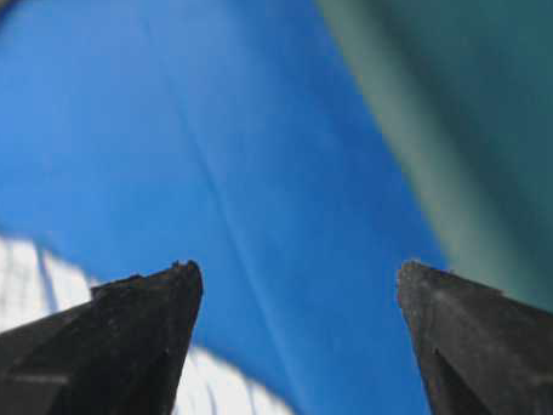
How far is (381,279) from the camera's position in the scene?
1.952 ft

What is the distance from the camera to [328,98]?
0.684 metres

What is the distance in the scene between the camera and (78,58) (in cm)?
67.8

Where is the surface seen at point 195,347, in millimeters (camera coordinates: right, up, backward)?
(-56, -97, -546)

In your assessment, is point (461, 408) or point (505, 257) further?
point (505, 257)

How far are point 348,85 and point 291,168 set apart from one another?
0.344ft

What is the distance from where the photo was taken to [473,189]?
0.606 m

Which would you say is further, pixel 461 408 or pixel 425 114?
pixel 425 114

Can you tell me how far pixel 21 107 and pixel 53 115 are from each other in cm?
2.8

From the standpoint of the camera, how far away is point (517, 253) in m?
0.577

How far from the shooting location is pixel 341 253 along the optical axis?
1.981 ft

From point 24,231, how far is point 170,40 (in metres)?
0.221

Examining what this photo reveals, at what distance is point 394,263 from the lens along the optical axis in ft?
1.980

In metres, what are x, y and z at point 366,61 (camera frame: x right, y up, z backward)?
(0.079, 0.128, -0.695)

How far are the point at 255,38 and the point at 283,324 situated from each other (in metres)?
0.278

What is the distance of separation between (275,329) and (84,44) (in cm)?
30.6

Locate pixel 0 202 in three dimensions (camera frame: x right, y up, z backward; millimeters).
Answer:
(-206, 4, -596)

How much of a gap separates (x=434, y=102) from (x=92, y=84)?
282mm

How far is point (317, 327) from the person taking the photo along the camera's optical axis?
0.569 meters

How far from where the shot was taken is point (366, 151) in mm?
658
